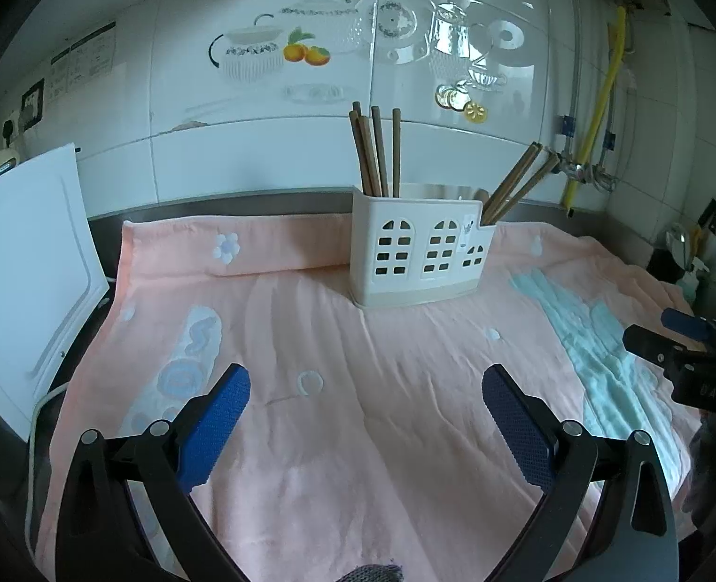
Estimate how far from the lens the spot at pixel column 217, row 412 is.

about 3.2 inches

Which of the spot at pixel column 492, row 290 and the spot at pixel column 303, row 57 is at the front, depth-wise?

the spot at pixel column 303, row 57

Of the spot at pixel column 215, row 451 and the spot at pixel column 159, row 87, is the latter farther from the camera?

yes

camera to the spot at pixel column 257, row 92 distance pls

about 12.2 inches

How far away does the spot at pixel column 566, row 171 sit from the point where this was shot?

about 16.0 inches

